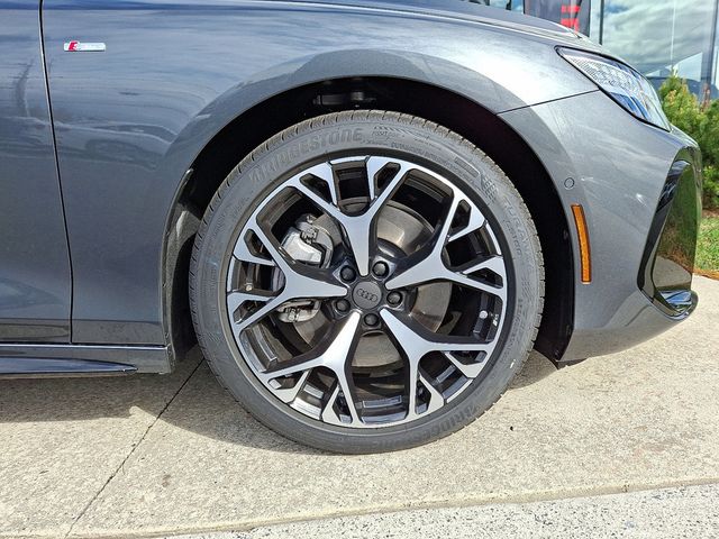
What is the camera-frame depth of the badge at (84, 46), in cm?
91.7
